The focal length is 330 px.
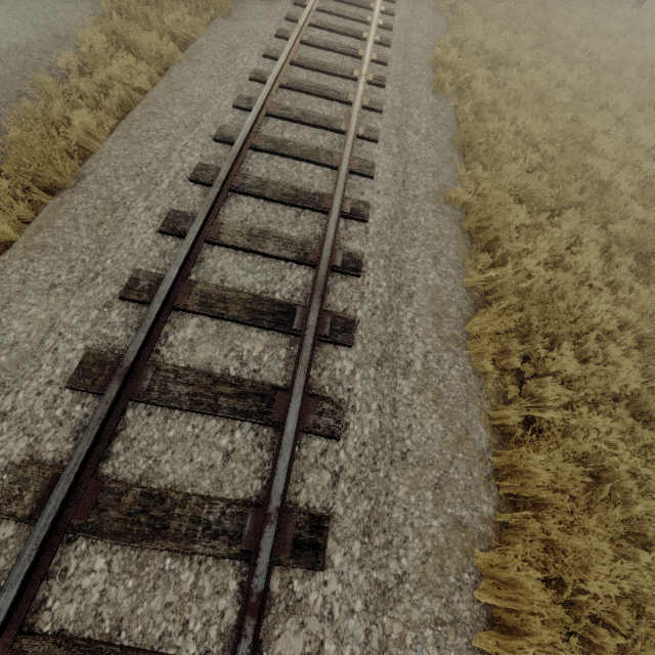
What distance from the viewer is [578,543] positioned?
10.2ft

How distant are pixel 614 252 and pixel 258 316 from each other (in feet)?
21.5

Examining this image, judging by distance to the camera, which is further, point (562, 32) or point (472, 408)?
point (562, 32)

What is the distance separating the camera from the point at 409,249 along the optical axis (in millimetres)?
4688

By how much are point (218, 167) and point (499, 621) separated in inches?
232

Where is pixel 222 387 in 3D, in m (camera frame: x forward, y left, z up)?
(3.10, 0.99, -0.57)

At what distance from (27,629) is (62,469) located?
983mm

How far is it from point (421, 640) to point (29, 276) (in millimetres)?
5101

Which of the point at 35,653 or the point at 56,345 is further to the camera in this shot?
the point at 56,345

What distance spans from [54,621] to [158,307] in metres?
2.40

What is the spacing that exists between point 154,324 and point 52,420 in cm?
112

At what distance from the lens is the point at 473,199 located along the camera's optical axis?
5.70m

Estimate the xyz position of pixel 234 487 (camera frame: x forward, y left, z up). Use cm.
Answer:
(276, 78, -135)

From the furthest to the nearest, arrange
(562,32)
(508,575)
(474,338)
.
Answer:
1. (562,32)
2. (474,338)
3. (508,575)

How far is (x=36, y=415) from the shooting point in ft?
9.18

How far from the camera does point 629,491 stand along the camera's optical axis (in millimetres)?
3756

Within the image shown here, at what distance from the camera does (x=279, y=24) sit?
734cm

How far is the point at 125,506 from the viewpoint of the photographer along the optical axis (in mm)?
2531

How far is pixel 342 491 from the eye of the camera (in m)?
2.87

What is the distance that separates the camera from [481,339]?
4078mm

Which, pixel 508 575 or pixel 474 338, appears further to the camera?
pixel 474 338

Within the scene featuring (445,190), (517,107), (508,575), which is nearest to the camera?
(508,575)

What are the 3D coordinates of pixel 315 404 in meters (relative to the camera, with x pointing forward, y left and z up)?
(3.14, 0.11, -0.74)
